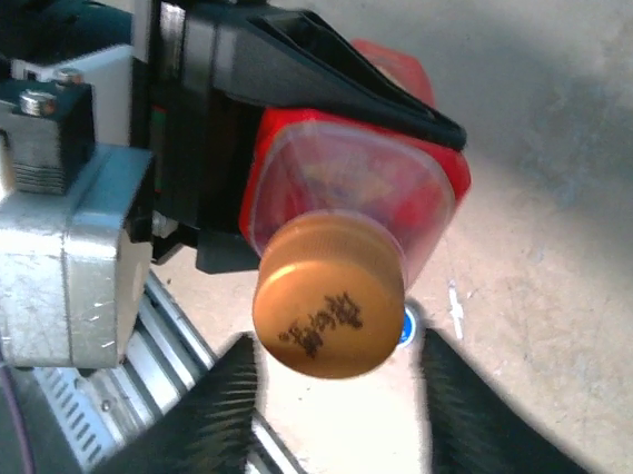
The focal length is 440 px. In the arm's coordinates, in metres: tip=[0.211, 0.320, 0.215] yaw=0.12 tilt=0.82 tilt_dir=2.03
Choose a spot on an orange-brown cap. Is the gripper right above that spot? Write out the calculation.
Orange-brown cap: at (328, 300)
Where the gripper would land: (339, 352)
Gap right in the image ≈ 0.005 m (measured in the arm's xy plane; from this camera angle, the point appears left of the landing spot)
Gap up in the image ≈ 0.010 m
Image right, in the arm's axes = (cos(yaw), sin(yaw)) = (cos(0.12), sin(0.12)) = (0.993, 0.120)
Image up, in the arm's axes = (-sin(yaw), cos(yaw)) = (-0.120, 0.993)
Move = gap right × image right + gap up × image up = 0.005 × (0.993, 0.120) + 0.010 × (-0.120, 0.993) = (0.004, 0.011) m
New position = tip + move = (0.211, 0.320) + (0.004, 0.011) = (0.215, 0.331) m
Distance to move = √(0.004² + 0.011²) = 0.012 m
Lined up (within 0.02 m)? 0.012 < 0.02, so yes
